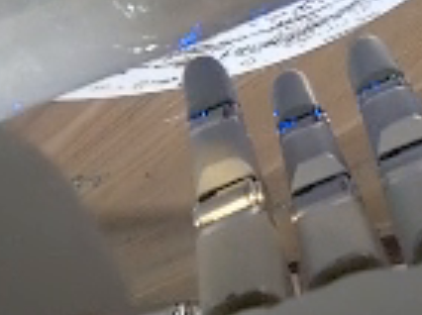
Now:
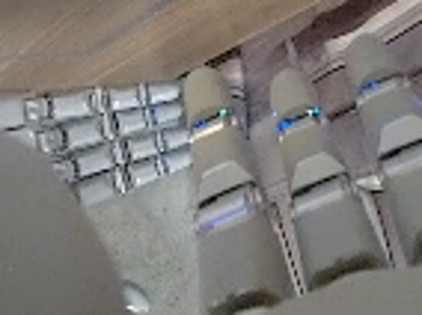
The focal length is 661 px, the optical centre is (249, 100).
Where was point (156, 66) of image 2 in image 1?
hidden
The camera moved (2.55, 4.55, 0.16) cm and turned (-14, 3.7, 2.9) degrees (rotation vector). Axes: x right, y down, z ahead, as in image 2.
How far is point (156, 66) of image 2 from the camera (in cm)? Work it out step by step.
Same point in image 1: hidden, so can't triangulate
Depth ≈ 91.9 cm
